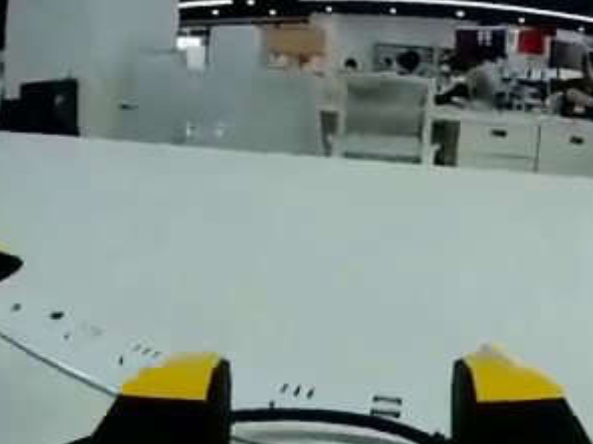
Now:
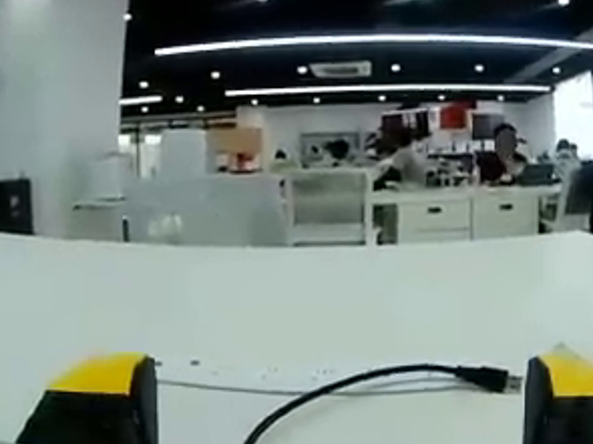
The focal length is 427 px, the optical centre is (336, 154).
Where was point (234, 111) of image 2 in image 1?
[307, 17]
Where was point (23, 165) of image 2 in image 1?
[72, 67]
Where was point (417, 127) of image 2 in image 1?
[492, 46]
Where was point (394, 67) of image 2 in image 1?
out of view
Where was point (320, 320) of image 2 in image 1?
[281, 268]
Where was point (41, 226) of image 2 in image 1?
[85, 125]
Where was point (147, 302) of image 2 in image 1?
[89, 214]
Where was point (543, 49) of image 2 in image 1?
out of view
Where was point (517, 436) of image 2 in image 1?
out of view
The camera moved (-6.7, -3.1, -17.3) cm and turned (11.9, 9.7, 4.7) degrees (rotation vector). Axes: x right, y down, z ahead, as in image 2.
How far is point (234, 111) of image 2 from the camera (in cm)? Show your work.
Same point in image 1: (307, 17)
Lens distortion: too large to triangulate
Estimated depth ~ 505.9 cm
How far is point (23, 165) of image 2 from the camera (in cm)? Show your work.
Same point in image 1: (72, 67)
Lens distortion: too large to triangulate
Estimated depth ~ 219.7 cm
